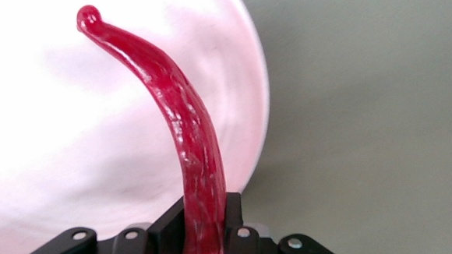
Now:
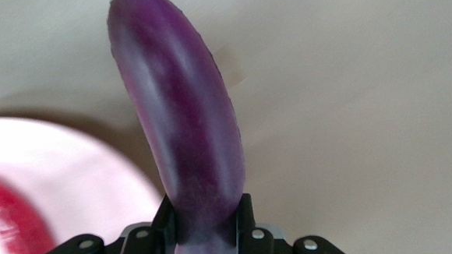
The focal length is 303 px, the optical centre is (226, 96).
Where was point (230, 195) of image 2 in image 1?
moved
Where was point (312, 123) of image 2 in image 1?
out of view
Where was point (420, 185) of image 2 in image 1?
out of view
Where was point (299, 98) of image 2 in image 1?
out of view
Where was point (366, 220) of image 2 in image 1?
out of view
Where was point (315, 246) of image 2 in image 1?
on the gripper
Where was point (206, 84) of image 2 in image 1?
moved
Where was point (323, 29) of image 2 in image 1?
out of view
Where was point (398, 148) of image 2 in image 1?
out of view
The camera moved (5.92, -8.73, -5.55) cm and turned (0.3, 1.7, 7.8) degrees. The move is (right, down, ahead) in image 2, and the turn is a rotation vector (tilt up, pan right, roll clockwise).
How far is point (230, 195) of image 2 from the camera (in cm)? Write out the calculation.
In image 1: it moved, so can't triangulate
Depth by eye: about 13.1 cm
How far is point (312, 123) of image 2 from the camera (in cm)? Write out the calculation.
In image 1: out of view, so can't triangulate
Depth by eye: about 24.1 cm
